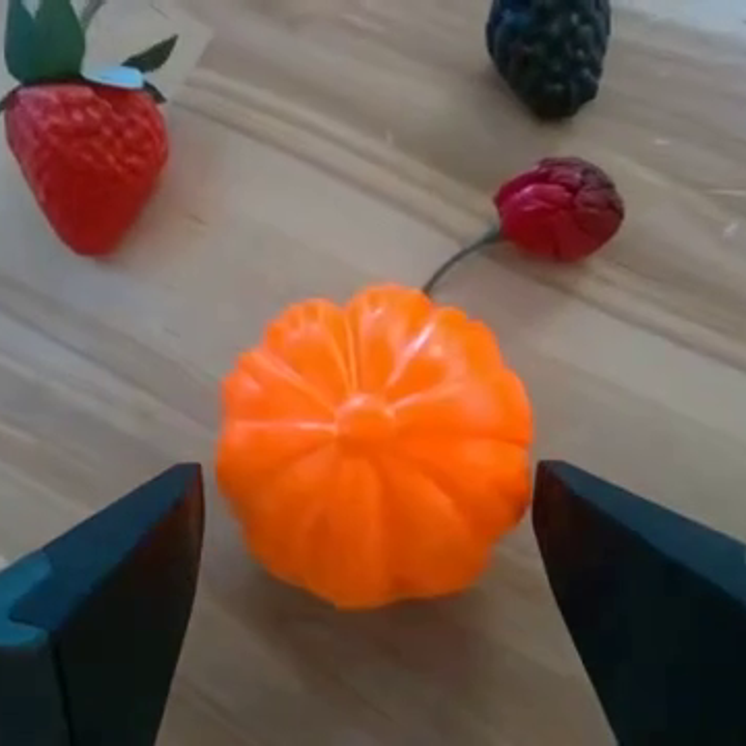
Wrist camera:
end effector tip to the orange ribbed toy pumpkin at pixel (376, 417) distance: 2.0 cm.
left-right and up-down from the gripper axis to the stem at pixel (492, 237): Right 2.5 cm and up 3.4 cm.
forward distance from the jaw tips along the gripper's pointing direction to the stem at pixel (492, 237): 4.1 cm.
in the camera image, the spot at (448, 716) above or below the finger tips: Below.
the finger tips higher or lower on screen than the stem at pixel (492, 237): Lower.
